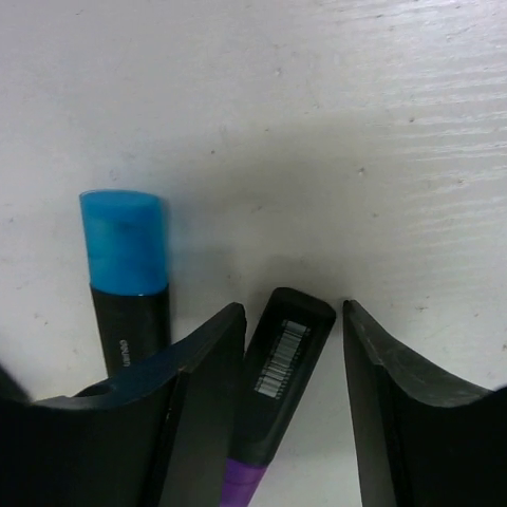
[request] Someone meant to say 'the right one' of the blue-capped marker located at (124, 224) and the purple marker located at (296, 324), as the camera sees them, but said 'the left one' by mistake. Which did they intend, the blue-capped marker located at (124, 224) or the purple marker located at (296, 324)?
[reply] The purple marker
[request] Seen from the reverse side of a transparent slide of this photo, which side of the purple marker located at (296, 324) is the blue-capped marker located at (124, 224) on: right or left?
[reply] Right
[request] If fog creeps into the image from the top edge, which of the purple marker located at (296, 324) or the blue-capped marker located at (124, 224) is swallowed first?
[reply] The blue-capped marker
